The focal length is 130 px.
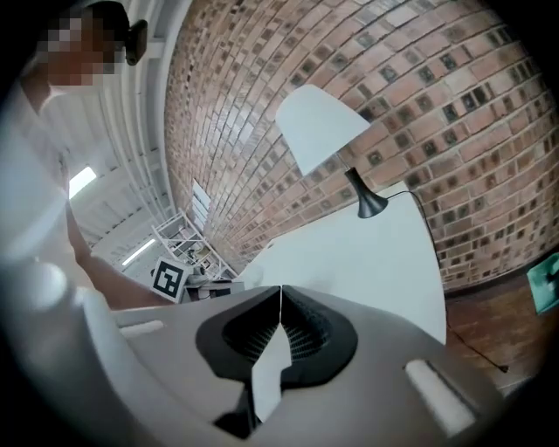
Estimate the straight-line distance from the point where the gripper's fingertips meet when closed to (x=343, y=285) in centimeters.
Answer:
17.1

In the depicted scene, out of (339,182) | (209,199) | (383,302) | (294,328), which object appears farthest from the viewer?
(209,199)

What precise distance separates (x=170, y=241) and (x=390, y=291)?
2.706m

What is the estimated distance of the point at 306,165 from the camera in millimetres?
300

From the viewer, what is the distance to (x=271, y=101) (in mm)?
402

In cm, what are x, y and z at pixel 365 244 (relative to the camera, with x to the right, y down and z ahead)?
(18.2, 5.1, 25.2)

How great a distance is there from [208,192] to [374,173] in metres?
1.240

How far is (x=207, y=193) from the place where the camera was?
3.743 feet

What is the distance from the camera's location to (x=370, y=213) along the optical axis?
1.038ft

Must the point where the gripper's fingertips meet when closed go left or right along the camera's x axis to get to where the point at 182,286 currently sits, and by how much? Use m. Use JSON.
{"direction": "left", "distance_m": 0.155}

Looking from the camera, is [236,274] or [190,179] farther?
[236,274]

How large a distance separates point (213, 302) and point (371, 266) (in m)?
0.240

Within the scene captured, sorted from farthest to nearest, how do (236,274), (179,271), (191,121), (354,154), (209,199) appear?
(236,274) → (209,199) → (191,121) → (354,154) → (179,271)

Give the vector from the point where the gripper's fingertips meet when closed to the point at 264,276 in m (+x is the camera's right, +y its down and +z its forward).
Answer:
(-0.056, 0.160, 0.377)

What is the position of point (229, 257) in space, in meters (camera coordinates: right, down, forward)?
(-0.818, 0.570, 1.977)

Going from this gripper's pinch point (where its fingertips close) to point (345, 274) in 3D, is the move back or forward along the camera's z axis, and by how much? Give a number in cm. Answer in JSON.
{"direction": "forward", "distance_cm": 12.2}

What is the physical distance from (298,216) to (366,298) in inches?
21.11

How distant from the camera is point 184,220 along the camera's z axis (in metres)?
2.287

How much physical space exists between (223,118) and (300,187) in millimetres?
559

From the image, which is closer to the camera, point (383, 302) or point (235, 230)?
point (383, 302)

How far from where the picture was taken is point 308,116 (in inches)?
8.98

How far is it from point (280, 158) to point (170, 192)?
2.774 m

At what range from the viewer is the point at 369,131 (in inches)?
11.99

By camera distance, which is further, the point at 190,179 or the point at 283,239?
the point at 190,179

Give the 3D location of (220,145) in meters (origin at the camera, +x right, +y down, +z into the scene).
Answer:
(-0.361, -0.457, 0.685)

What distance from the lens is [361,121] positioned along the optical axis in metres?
0.207

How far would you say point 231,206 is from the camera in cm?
101.4
